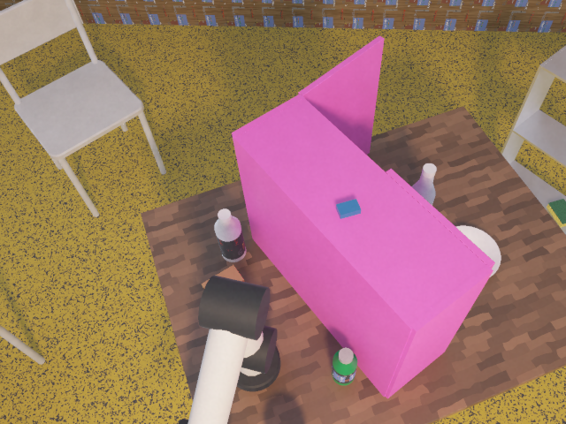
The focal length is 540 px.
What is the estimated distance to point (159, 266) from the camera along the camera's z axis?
4.517 feet

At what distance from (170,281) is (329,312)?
0.428m

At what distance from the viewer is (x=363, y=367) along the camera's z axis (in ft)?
3.885

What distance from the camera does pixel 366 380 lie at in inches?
46.94

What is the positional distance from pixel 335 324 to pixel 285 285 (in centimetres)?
19.5

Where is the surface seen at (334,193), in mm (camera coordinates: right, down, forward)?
(94, -35, 981)

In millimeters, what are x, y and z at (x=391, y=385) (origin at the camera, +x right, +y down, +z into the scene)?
(220, 352, 1091)

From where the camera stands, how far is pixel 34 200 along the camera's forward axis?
8.606 ft

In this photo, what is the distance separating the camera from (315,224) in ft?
3.103

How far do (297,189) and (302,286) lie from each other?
12.99 inches

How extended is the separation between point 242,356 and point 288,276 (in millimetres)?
368

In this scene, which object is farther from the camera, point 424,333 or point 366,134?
point 366,134

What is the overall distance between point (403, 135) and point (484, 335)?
0.619 metres

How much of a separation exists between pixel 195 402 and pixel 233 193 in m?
0.649

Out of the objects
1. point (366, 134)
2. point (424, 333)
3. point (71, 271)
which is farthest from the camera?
point (71, 271)

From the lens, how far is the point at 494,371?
1.188 meters

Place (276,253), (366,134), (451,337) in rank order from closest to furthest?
(451,337)
(276,253)
(366,134)

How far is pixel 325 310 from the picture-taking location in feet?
3.909

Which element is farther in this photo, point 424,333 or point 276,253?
point 276,253

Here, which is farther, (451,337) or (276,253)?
(276,253)

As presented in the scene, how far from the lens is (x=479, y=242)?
135.6 centimetres

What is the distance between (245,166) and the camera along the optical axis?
1.107 m

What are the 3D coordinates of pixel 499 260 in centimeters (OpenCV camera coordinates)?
(52.8, 11.8, 131.3)
